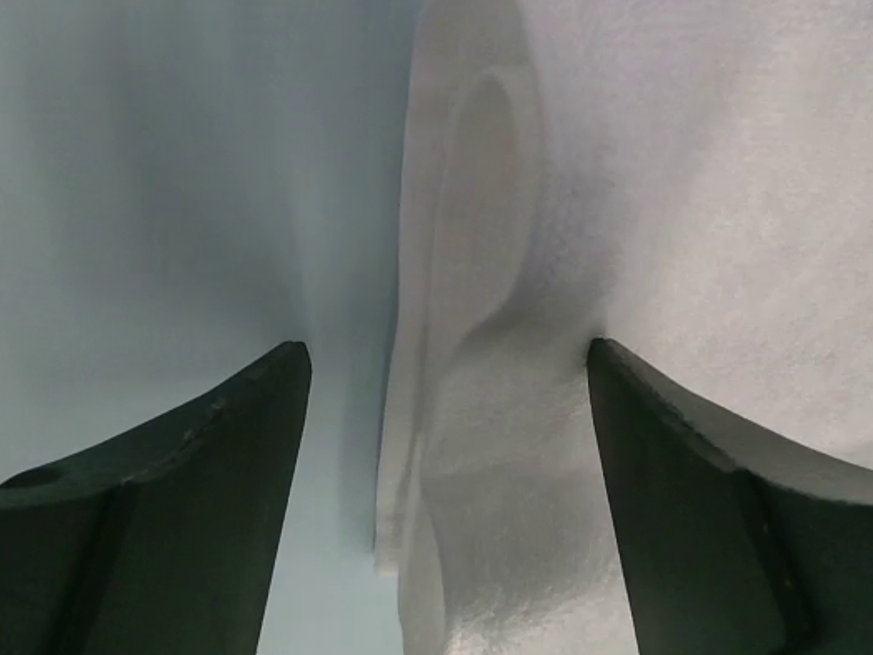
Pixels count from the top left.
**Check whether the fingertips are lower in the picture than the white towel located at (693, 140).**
Yes.

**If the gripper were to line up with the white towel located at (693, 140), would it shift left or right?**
With the gripper as reference, the white towel located at (693, 140) sits to the right.

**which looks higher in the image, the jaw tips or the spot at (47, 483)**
The jaw tips are higher in the image.

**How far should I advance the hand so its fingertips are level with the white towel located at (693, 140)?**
Moving straight along its axis, the tool tip reaches the level of the white towel located at (693, 140) after 3.2cm.

